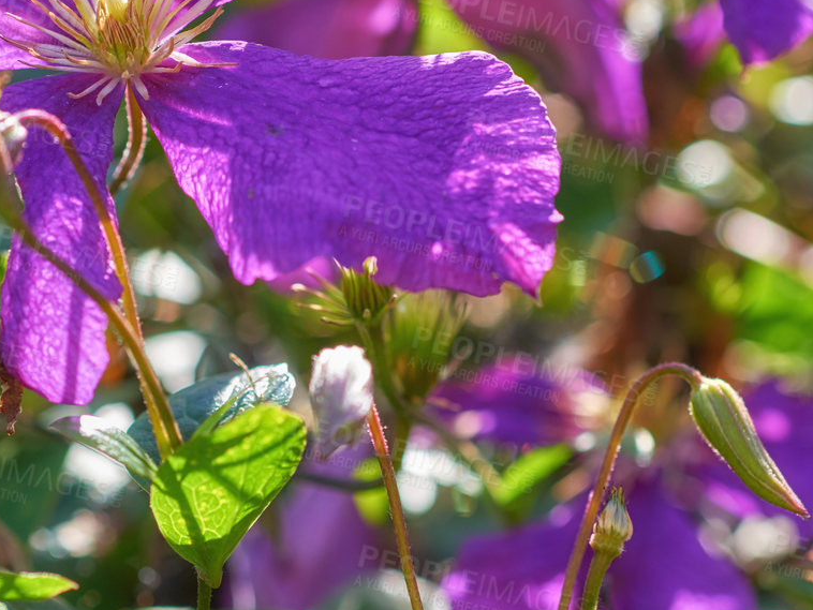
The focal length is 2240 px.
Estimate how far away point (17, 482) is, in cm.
24.0
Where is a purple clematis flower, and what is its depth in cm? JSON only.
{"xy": [133, 31], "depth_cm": 21.6}
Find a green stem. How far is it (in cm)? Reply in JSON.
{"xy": [582, 546], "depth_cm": 20.2}
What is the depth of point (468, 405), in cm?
26.2
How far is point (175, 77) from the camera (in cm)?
21.9
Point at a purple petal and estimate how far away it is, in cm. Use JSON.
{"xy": [365, 165], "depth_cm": 19.9}
